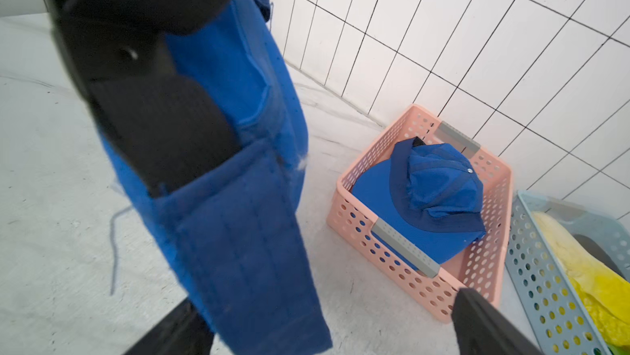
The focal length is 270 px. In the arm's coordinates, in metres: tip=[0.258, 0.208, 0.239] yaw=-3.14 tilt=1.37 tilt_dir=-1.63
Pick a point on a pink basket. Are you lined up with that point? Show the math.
Pink basket: pixel (476, 267)
Going straight down, the gripper lands: below the picture
Offset right in the picture ≈ 0.252 m
Offset up in the picture ≈ 0.149 m
Picture right, in the arm's axes = (cos(yaw), sin(yaw)) = (cos(-3.14), sin(-3.14)) = (-1.000, -0.002)
Picture up, in the arm's axes = (-sin(yaw), cos(yaw)) = (0.002, -1.000)
Move = offset right * picture right + offset up * picture up = 0.252 * (-1.000, -0.002) + 0.149 * (0.002, -1.000) = (-0.252, -0.150) m
Target = tip + move = (0.258, 0.208) + (-0.252, -0.150) = (0.006, 0.058) m
Length of the move = sqrt((-0.252)^2 + (-0.150)^2) = 0.293 m
Lined up (within 0.02 m)? 0.293 >= 0.02, so no
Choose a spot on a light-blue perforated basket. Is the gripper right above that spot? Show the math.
Light-blue perforated basket: pixel (573, 345)
Going straight down, the gripper lands: below the picture
Offset right in the picture ≈ 0.347 m
Offset up in the picture ≈ 0.073 m
Picture right, in the arm's axes = (cos(yaw), sin(yaw)) = (cos(-3.14), sin(-3.14)) = (-1.000, -0.002)
Picture up, in the arm's axes = (-sin(yaw), cos(yaw)) = (0.002, -1.000)
Move = offset right * picture right + offset up * picture up = 0.347 * (-1.000, -0.002) + 0.073 * (0.002, -1.000) = (-0.347, -0.074) m
Target = tip + move = (0.258, 0.208) + (-0.347, -0.074) = (-0.089, 0.134) m
Length of the move = sqrt((-0.347)^2 + (-0.074)^2) = 0.355 m
Lined up (within 0.02 m)? 0.355 >= 0.02, so no
